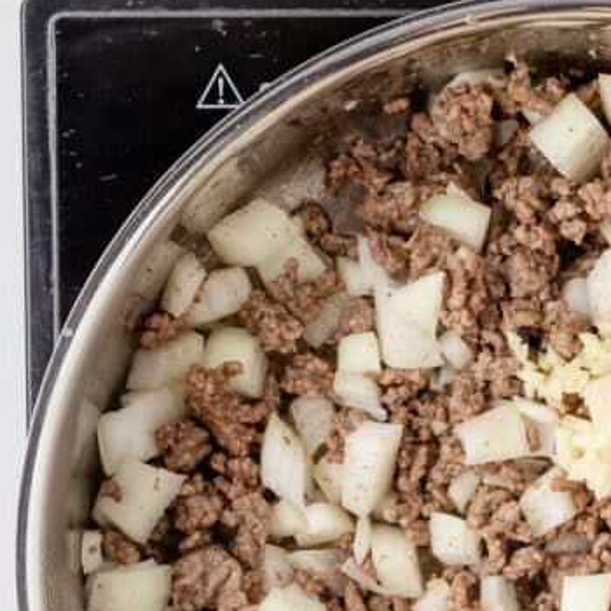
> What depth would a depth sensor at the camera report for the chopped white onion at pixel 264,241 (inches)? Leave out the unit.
26
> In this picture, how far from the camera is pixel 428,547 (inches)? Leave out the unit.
27
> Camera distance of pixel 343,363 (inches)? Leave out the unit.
27
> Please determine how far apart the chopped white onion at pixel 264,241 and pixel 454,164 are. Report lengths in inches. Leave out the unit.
2
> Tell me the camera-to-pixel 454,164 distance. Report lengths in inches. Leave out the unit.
26
